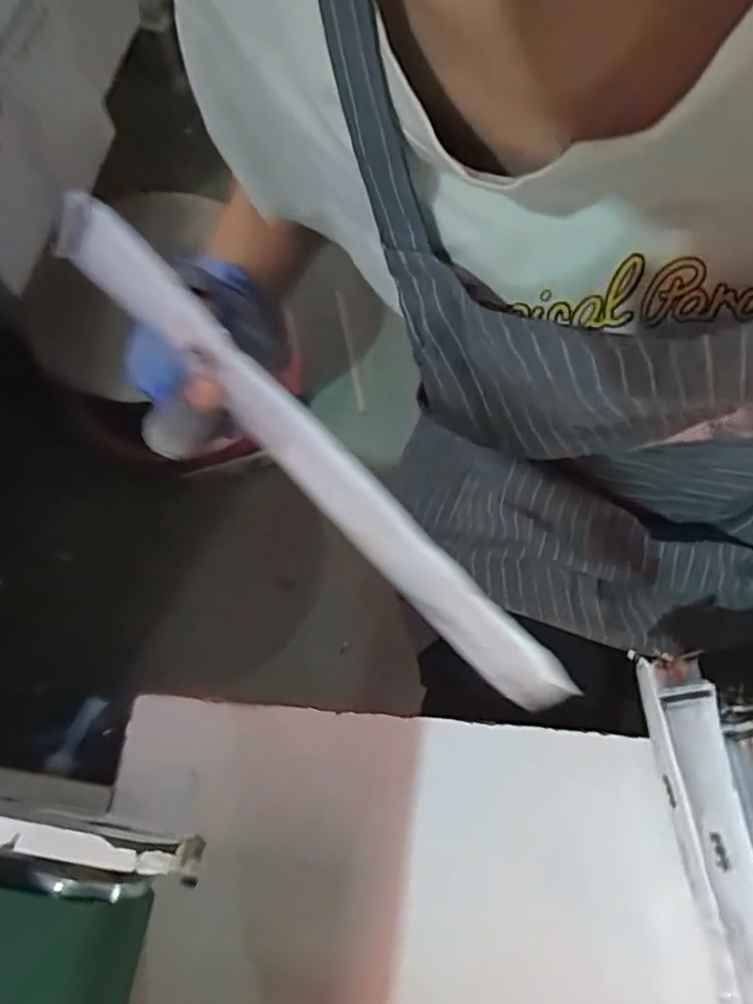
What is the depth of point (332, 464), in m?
0.257
